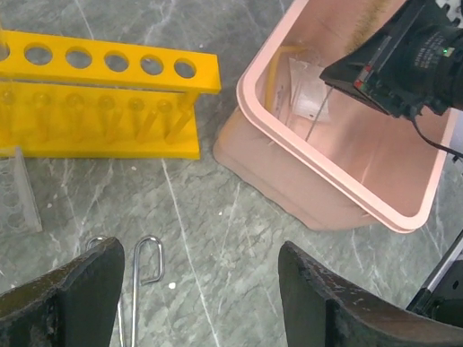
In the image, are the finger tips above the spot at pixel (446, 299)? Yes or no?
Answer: Yes
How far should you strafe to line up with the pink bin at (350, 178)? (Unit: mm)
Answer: Right: 121 mm
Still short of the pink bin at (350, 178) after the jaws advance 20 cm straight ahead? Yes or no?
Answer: No
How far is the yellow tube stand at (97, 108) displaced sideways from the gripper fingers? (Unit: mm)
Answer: Left: 120 mm
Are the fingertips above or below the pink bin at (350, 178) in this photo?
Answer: Below
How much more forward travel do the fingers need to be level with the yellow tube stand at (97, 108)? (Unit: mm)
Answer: 248 mm
